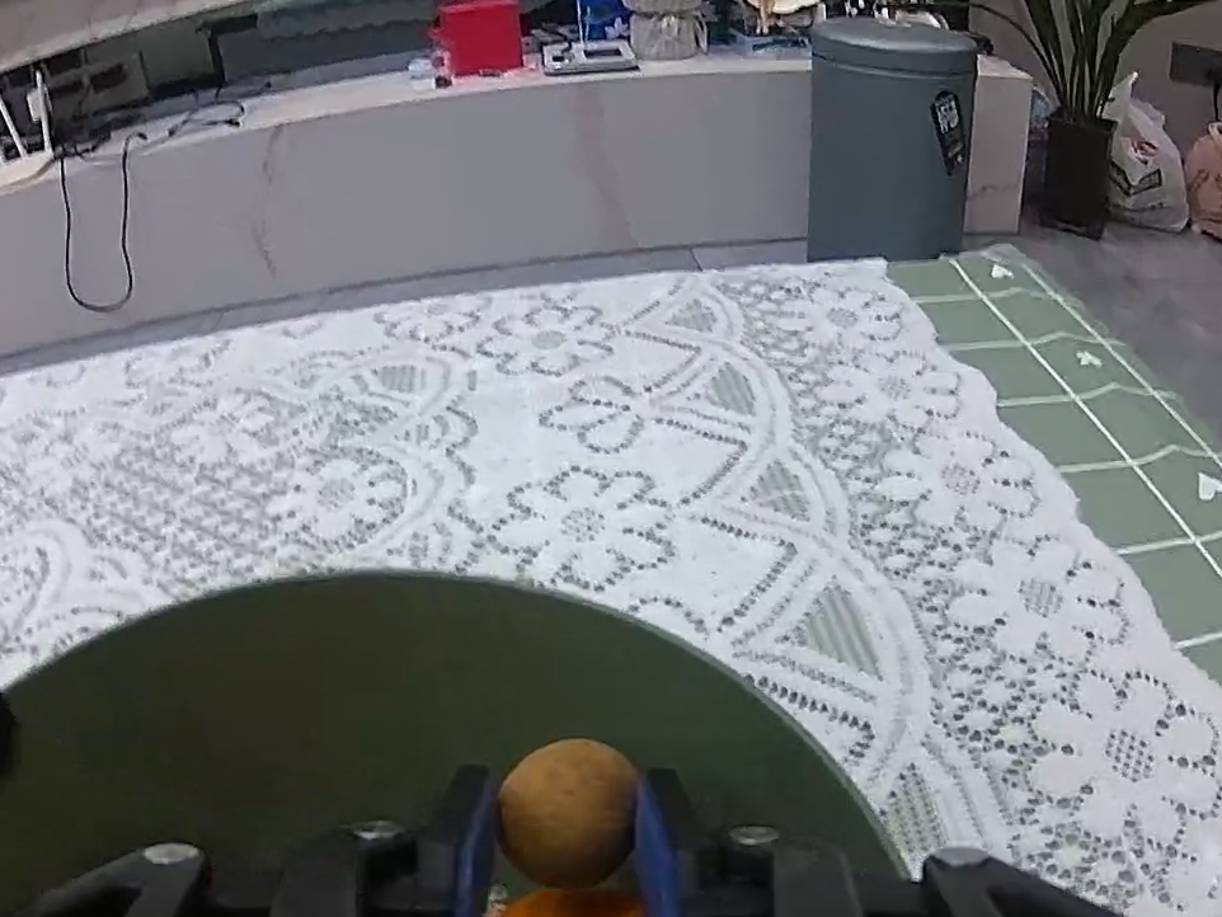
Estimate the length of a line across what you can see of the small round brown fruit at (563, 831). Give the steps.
Real size ≈ 2.4 cm
Opposite edges: (556, 888), (575, 738)
Size in pixels = sqrt((575 - 556)^2 + (888 - 738)^2) = 151 px
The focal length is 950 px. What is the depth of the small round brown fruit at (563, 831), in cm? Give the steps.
Distance from the camera = focal length * real size / size in pixels = 950 * 2.4 / 151 = 15.1 cm
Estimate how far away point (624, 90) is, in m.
1.348
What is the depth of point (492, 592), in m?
0.183
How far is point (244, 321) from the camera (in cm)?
147.4
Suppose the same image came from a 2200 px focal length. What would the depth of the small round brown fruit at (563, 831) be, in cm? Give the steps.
Distance from the camera = focal length * real size / size in pixels = 2200 * 2.4 / 151 = 35.0 cm
